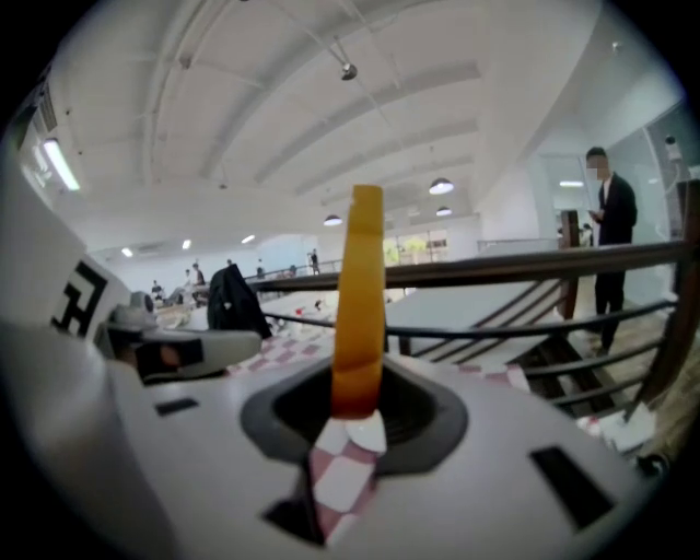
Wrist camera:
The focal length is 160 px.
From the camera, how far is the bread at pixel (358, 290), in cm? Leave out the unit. 8.4
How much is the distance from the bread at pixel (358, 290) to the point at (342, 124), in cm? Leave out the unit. 344.3
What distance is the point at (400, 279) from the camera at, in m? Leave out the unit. 0.487
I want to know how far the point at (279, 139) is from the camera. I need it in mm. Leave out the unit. 2472
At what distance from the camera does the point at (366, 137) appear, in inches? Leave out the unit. 111.2
